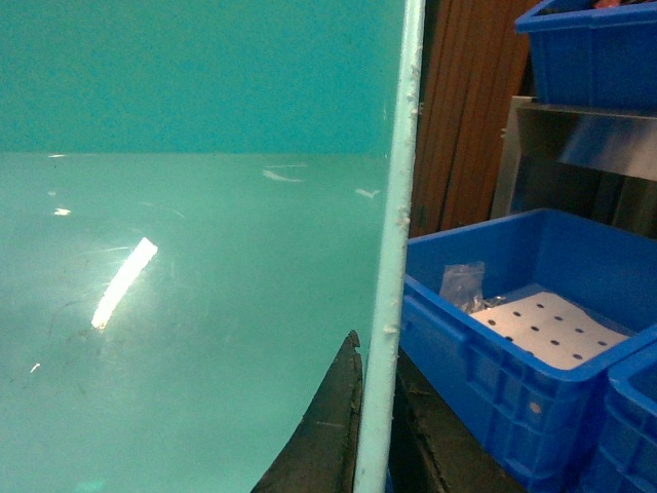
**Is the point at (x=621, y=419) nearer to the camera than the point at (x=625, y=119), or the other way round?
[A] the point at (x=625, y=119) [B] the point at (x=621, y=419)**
[B] the point at (x=621, y=419)

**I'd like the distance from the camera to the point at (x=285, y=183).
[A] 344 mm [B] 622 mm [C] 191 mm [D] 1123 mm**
[C] 191 mm

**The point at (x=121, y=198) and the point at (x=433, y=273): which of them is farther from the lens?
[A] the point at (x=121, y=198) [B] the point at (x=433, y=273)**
[B] the point at (x=433, y=273)

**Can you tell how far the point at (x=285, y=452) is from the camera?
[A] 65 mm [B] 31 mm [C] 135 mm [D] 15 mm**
[A] 65 mm

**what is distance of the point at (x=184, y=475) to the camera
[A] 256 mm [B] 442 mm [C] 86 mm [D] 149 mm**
[D] 149 mm

